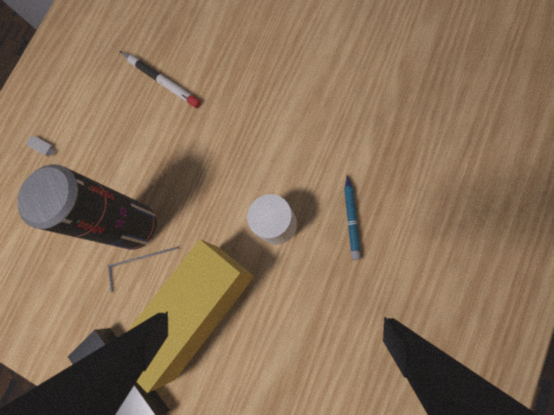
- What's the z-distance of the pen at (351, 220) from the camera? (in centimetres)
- 36.1 centimetres
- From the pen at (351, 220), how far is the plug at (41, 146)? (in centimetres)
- 39.0 centimetres
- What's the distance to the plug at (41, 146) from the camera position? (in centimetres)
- 45.6 centimetres
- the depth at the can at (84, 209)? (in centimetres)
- 29.5 centimetres
